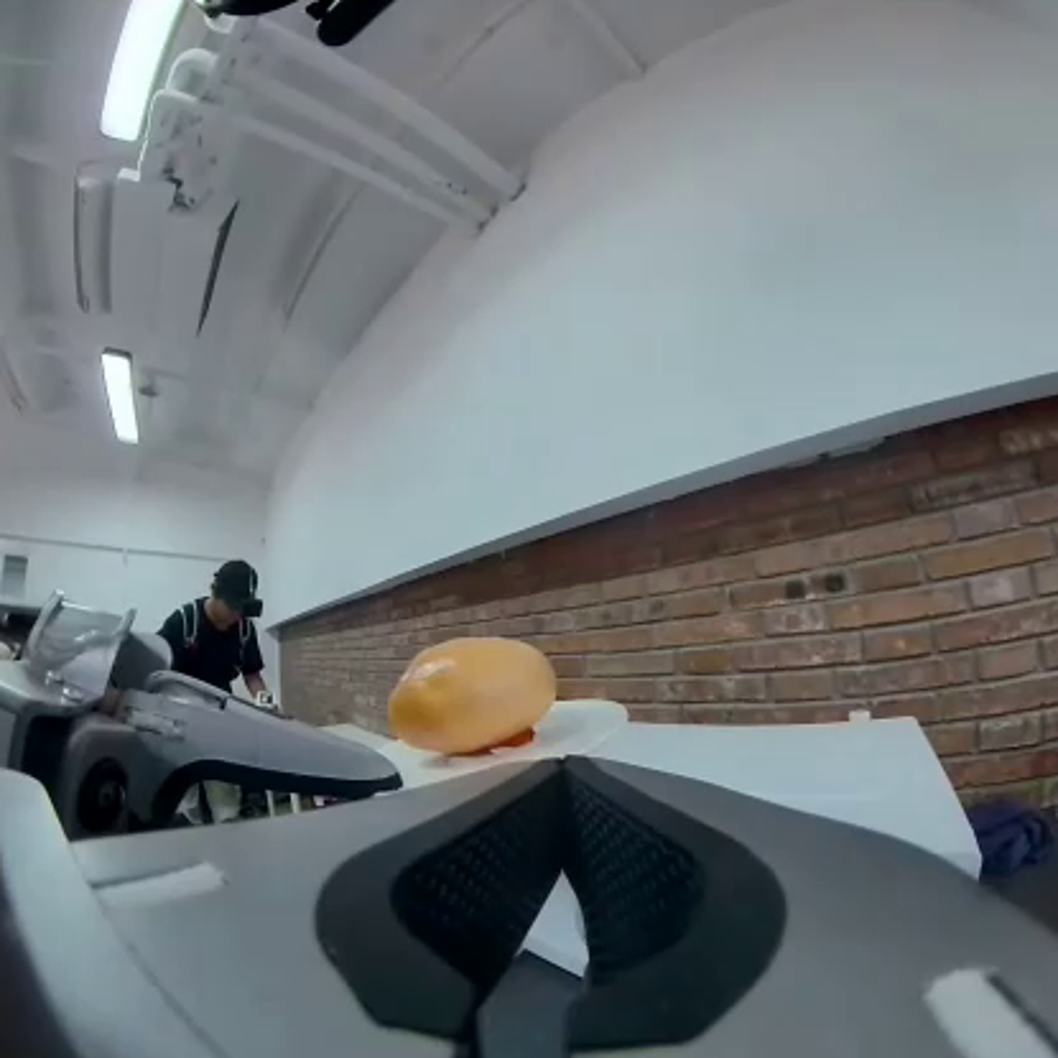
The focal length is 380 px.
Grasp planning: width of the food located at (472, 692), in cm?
6.0 cm.
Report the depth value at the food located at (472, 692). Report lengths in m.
0.182 m.
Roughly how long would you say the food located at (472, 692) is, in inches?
3.6 in.
